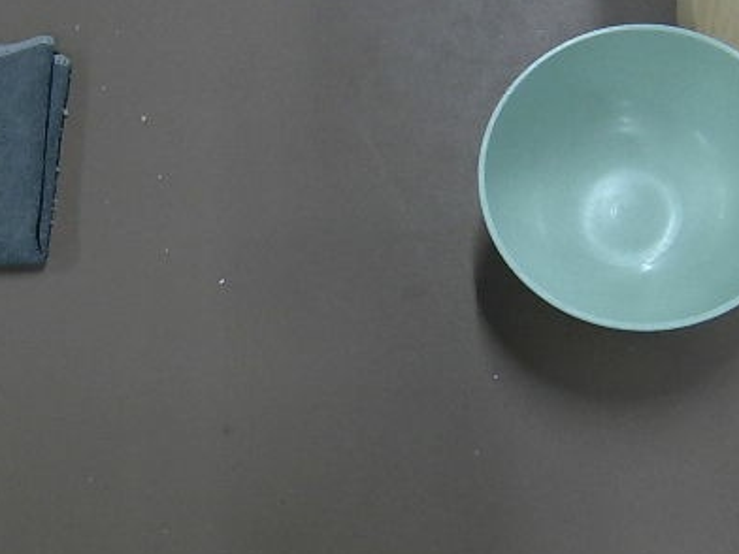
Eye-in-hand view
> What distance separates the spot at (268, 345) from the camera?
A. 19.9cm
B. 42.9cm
B. 42.9cm
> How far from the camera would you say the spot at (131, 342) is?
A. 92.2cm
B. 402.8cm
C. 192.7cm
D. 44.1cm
D. 44.1cm
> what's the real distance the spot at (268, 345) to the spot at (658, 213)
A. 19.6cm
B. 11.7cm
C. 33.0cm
A. 19.6cm
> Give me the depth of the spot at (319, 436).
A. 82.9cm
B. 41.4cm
B. 41.4cm
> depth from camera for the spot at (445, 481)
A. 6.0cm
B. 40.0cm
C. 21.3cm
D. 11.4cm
B. 40.0cm
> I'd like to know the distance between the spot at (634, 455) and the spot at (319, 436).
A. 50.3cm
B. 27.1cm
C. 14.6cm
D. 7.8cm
C. 14.6cm
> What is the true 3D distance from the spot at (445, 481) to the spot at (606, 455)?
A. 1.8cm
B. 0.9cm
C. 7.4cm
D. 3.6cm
C. 7.4cm
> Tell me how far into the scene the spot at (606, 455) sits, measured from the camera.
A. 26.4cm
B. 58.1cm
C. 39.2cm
C. 39.2cm
